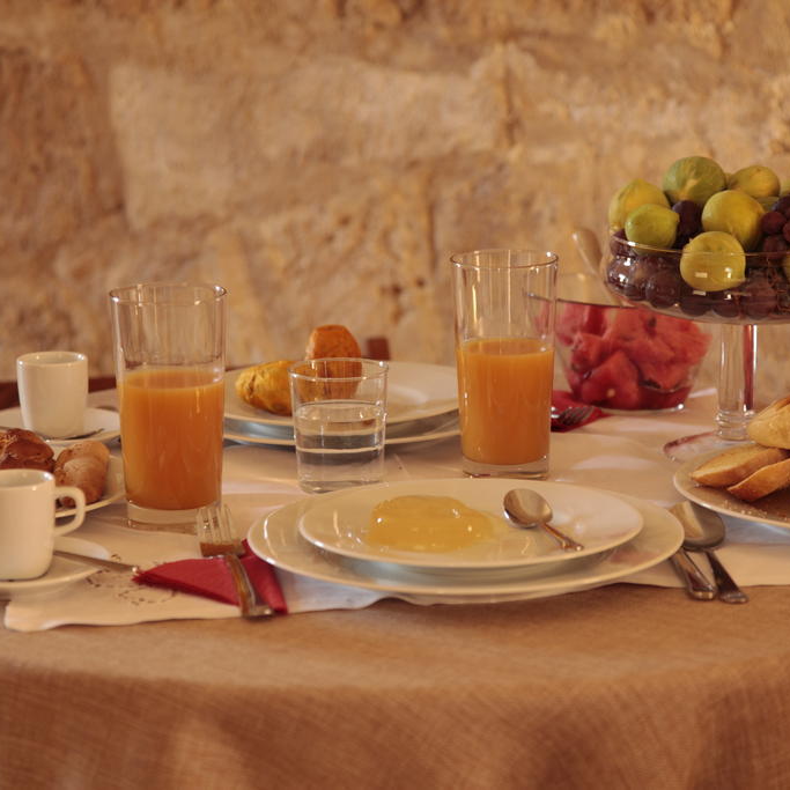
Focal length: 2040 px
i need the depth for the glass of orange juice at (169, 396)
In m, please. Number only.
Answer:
1.36
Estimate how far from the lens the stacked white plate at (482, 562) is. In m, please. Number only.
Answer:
1.21
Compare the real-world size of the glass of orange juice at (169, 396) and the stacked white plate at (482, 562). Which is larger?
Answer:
stacked white plate
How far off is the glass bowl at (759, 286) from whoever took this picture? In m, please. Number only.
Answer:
1.44
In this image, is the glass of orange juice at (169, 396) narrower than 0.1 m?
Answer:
yes
